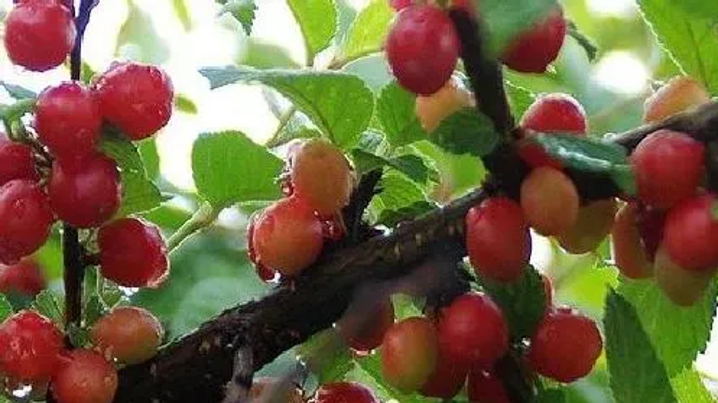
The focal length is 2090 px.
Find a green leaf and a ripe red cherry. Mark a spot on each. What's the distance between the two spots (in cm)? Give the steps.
Green leaf: pixel (637, 384), depth ~ 37.8 cm
Ripe red cherry: pixel (422, 48), depth ~ 34.3 cm
Offset across the image ~ 6.9 cm
Depth offset = 37.8 - 34.3 = 3.5 cm
Total distance = sqrt(offset across the image**2 + depth offset**2) = sqrt(6.9**2 + 3.5**2) = 7.7 cm
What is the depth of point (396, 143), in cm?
40.6
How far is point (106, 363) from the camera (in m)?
0.402
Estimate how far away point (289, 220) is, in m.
0.388
